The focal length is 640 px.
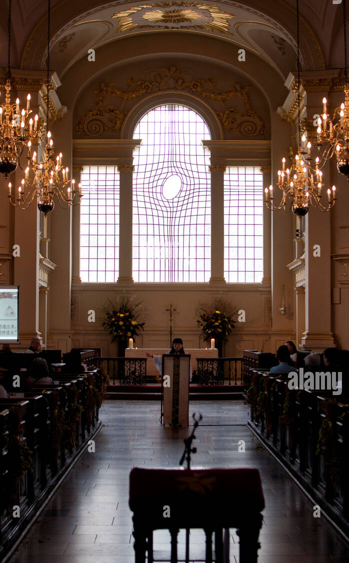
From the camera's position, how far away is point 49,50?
15.1 meters

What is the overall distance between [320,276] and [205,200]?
5159 mm

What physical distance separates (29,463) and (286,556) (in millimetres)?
2002

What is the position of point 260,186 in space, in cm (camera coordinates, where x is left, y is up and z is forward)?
(-256, 285, 1916)

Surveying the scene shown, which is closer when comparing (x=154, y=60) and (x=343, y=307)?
(x=343, y=307)

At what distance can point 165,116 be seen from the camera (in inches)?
762

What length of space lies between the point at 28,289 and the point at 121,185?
5237 millimetres

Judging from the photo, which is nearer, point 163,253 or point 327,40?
point 327,40

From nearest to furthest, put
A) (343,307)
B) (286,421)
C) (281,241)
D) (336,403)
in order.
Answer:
(336,403) < (286,421) < (343,307) < (281,241)

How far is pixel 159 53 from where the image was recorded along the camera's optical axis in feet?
61.2

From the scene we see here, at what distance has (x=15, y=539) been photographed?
4734mm

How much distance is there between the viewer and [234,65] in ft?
61.3

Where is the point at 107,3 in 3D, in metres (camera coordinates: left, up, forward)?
(1.65, 6.88, 15.79)

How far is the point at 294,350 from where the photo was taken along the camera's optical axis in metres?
12.4

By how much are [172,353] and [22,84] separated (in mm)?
8656

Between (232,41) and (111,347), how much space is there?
9446mm

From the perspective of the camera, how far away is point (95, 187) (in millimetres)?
19087

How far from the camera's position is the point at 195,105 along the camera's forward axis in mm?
19094

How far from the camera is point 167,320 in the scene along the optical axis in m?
18.4

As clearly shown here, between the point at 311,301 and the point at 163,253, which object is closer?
the point at 311,301

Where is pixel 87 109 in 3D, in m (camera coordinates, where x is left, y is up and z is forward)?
(2.60, 5.12, 19.00)

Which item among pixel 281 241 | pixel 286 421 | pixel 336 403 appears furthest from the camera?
pixel 281 241

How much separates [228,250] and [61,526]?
14.4 metres
